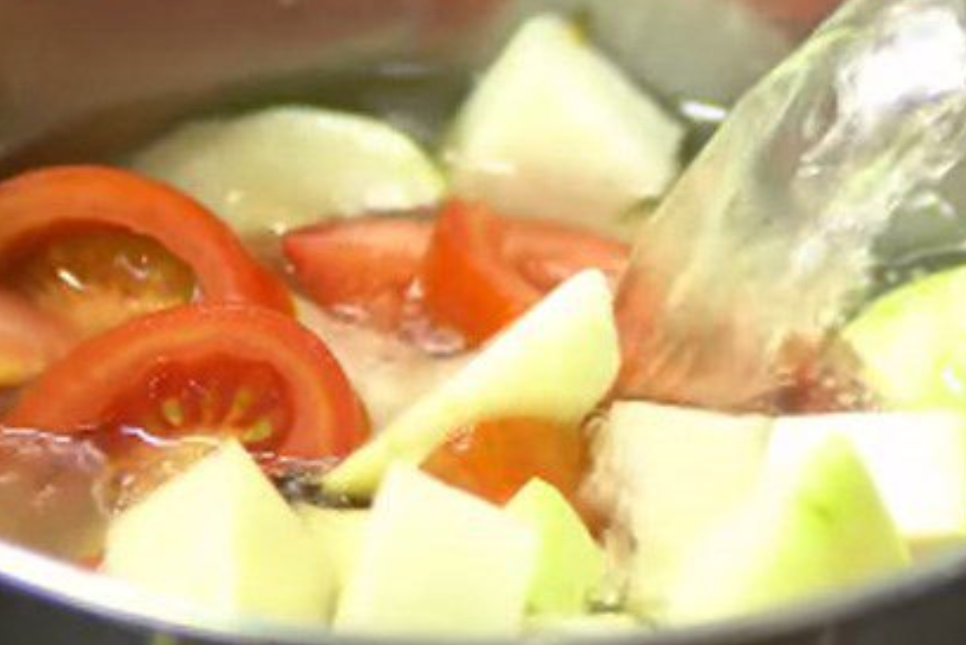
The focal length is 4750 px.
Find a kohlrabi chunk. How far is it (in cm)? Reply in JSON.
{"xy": [294, 166], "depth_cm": 78.2}
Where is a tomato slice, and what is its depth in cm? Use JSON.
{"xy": [199, 383], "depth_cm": 70.0}
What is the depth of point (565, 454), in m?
0.696
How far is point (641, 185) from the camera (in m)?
0.782
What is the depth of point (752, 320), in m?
0.724
